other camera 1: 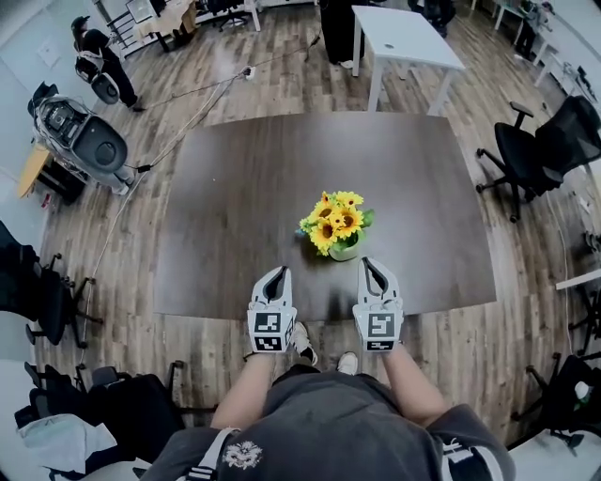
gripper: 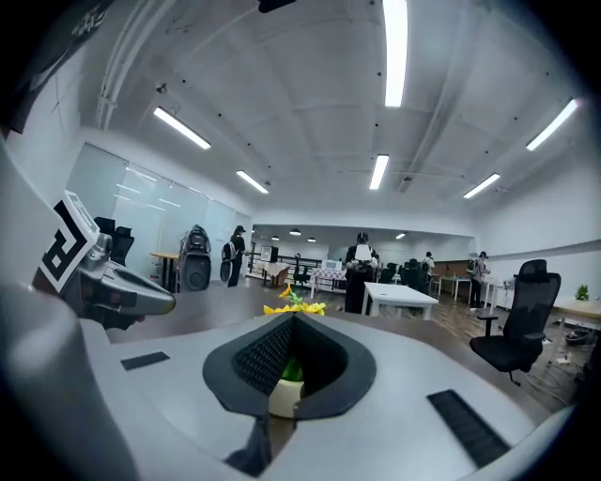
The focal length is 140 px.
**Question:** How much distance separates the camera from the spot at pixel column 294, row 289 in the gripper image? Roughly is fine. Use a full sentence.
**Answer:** From the lens, the spot at pixel column 294, row 289 in the gripper image is about 3.9 metres away.

